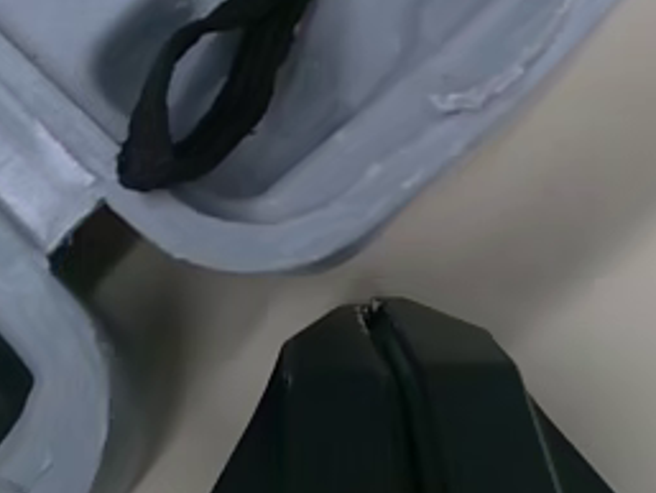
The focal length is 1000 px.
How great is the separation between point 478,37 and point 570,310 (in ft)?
0.10

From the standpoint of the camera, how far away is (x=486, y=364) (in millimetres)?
83

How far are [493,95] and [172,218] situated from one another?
30 millimetres

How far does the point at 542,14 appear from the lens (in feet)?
0.29

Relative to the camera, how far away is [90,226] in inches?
4.25

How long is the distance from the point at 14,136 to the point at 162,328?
0.084 ft

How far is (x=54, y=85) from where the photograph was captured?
0.10 m

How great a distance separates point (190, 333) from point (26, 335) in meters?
0.02

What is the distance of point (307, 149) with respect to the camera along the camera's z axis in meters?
0.09

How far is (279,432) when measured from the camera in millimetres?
77

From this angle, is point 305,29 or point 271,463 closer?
point 271,463

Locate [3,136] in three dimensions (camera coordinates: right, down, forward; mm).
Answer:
(-31, -10, 92)

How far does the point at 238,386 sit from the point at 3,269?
27 millimetres

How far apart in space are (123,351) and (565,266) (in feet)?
0.15

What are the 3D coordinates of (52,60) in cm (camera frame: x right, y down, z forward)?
(-2.7, -1.8, 9.6)

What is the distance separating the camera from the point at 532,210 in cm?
10.2

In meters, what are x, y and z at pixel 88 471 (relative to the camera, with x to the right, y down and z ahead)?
(-0.020, 0.019, 0.083)

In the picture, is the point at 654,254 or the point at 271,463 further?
the point at 654,254

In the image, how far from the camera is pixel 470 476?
0.07 metres

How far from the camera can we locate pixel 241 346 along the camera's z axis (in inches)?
4.05
